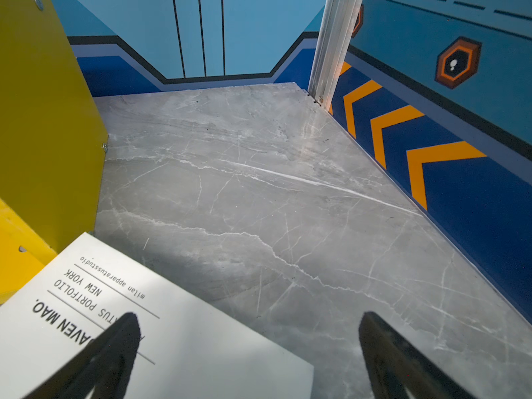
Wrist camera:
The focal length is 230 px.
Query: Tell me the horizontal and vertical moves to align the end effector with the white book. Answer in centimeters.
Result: left: 2.4, then down: 4.7
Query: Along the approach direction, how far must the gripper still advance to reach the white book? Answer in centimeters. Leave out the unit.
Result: 1.4
